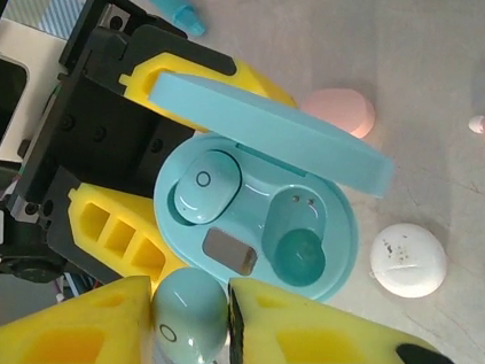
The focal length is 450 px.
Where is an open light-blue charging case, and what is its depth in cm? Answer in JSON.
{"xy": [258, 215], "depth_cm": 12.0}
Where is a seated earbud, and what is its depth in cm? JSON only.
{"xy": [206, 186], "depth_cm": 12.3}
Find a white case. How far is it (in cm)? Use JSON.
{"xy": [408, 258], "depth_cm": 30.5}
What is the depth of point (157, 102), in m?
0.10
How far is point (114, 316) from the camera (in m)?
0.07
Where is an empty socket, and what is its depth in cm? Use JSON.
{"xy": [297, 254], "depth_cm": 11.5}
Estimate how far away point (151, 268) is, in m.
0.14
